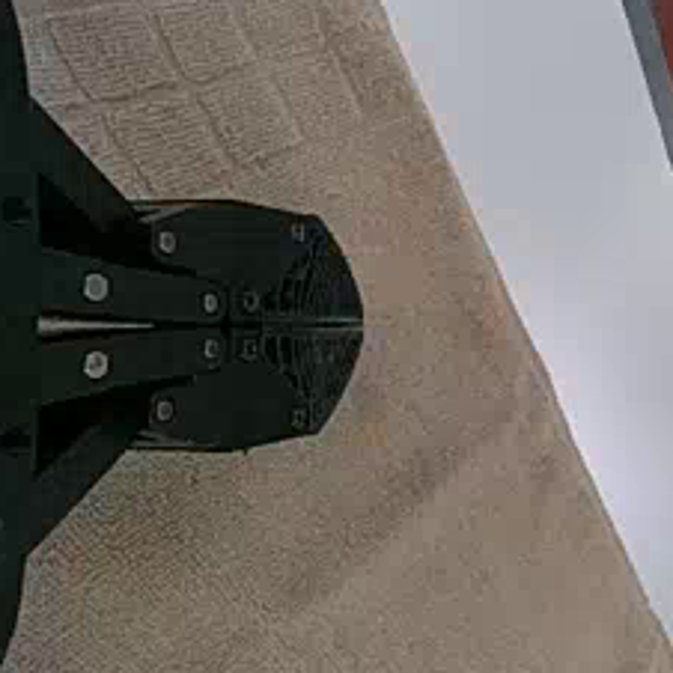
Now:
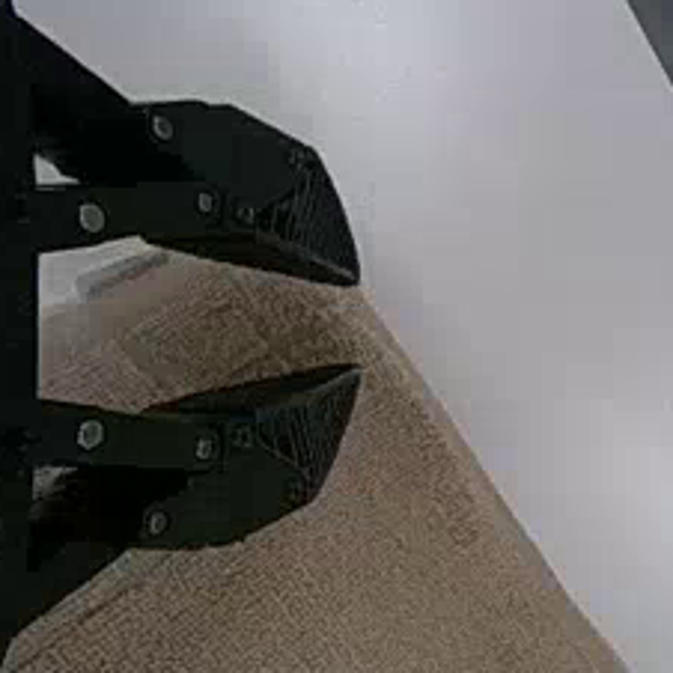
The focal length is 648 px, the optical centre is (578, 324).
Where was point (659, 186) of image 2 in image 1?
[592, 30]
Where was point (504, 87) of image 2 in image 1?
out of view
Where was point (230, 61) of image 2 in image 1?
out of view
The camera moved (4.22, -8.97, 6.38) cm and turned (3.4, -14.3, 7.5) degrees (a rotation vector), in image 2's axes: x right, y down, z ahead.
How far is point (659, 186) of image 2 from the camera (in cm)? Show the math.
Same point in image 1: (592, 30)
Lens distortion: small
With the camera's turn undone = (592, 30) rotated by (-3.4, 14.3, -7.5) degrees = (718, 57)
Disparity in y = 57 - 186 = -129 px
Pixels from centre = 57 - 324 = -267 px
Depth = (focal length × move down - pixels from centre × move ahead) / disparity = (648 × (-8.97) - (-267) × 6.38) / (-129) = (-5812.56 - (-1703.46)) / (-129) = -4109.1 / (-129) = 31.9 cm
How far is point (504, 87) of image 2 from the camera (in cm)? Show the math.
Same point in image 1: out of view, so can't triangulate
Depth by eye ≈ 27.2 cm
